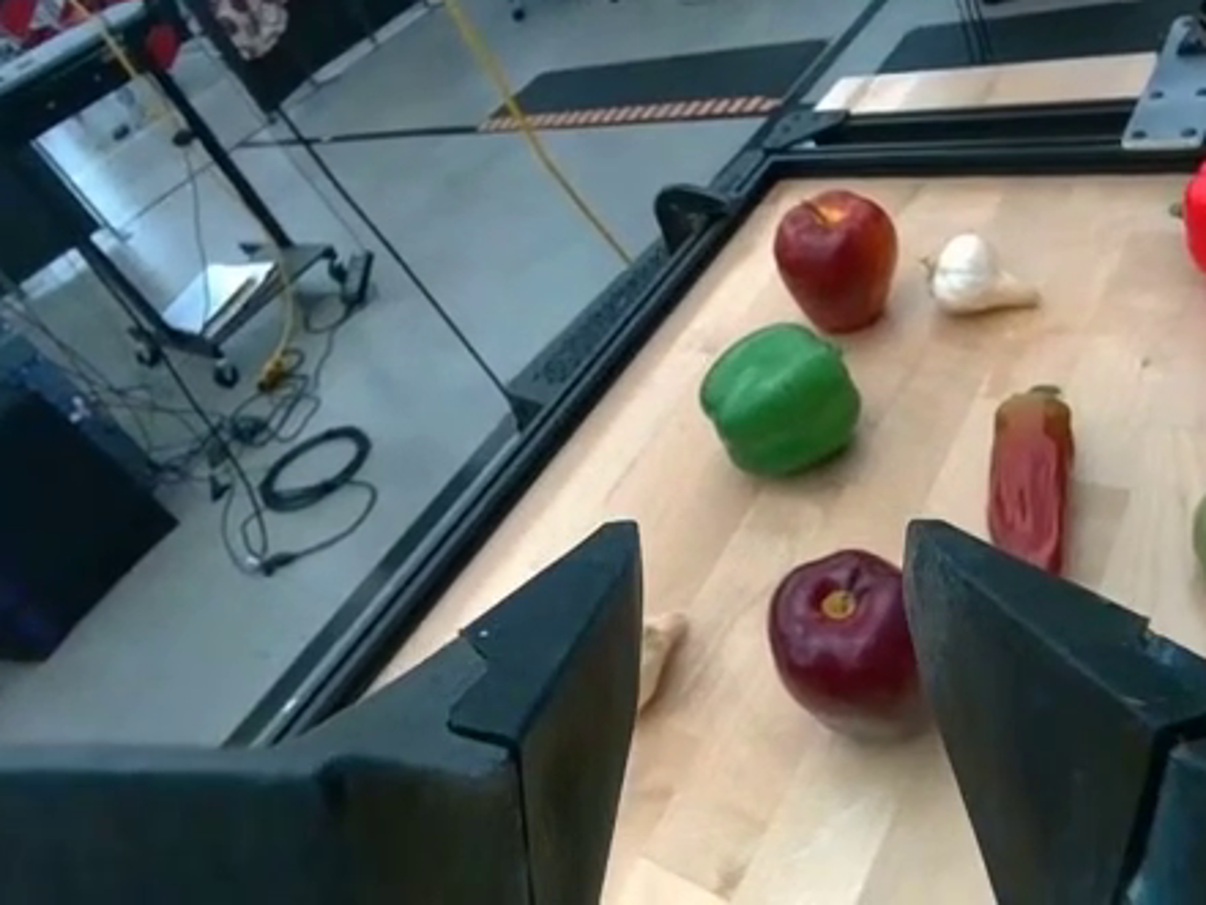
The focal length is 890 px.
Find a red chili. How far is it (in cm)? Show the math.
Position in the image: (1032, 416)
Edge pixels: (992, 474), (1071, 481)
Size in the image = √((1071 - 992)² + (481 - 474)²) = 79 px
Physical size ≈ 3.6 cm
Distance from the camera = focal length × physical size / size in the image = 890 × 3.6 / 79 = 40.6 cm
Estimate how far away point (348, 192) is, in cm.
373.0
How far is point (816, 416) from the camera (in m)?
0.49
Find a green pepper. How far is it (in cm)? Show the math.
Position in the image: (778, 397)
Edge pixels: (717, 432), (847, 367)
Size in the image = √((847 - 717)² + (432 - 367)²) = 145 px
Physical size ≈ 8.0 cm
Distance from the camera = focal length × physical size / size in the image = 890 × 8.0 / 145 = 49.1 cm
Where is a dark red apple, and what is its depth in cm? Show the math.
Position in the image: (838, 622)
Edge pixels: (826, 556), (858, 737)
Size in the image = √((858 - 826)² + (737 - 556)²) = 184 px
Physical size ≈ 7.4 cm
Distance from the camera = focal length × physical size / size in the image = 890 × 7.4 / 184 = 35.8 cm
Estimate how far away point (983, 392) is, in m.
0.52
